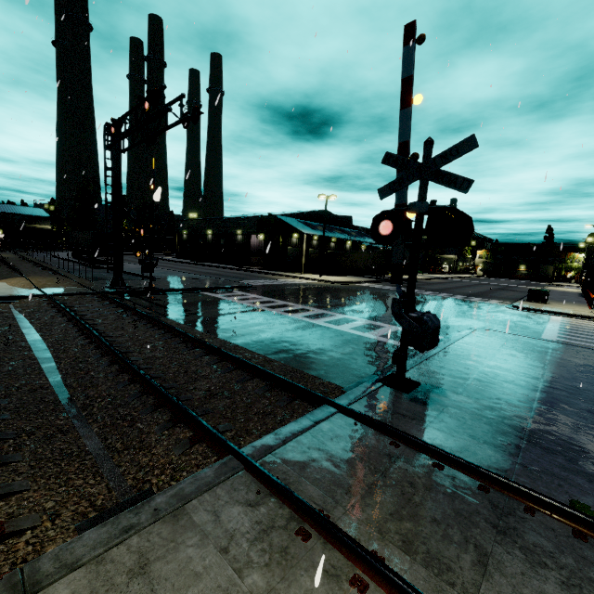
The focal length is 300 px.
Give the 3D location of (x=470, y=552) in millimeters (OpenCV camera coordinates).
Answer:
(1677, 2477, 2877)

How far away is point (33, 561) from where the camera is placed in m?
2.51

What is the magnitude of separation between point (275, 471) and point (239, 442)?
88 cm

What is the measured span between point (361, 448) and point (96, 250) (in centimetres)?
3781

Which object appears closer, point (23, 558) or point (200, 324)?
point (23, 558)

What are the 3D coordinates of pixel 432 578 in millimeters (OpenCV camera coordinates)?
(1198, 2482, 2617)

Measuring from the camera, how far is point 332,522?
2928 millimetres

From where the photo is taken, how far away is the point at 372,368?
8219 millimetres

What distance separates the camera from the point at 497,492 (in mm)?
3670

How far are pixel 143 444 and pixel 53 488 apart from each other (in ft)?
3.49

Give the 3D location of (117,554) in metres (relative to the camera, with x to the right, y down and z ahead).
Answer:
(-1.60, 2.29, 2.64)

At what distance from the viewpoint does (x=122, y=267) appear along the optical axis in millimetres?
17656

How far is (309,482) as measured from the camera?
11.9ft

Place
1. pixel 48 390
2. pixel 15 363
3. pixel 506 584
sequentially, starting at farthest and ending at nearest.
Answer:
pixel 15 363
pixel 48 390
pixel 506 584

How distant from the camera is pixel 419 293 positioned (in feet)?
92.7

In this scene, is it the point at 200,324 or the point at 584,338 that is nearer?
the point at 200,324

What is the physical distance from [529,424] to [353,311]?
1157 cm

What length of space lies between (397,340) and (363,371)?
3974 millimetres

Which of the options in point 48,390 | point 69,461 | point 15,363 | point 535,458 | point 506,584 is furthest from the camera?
point 15,363

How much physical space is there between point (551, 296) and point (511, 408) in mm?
34771

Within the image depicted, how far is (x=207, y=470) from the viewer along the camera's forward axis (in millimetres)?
3684

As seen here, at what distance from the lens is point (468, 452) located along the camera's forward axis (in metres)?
4.41
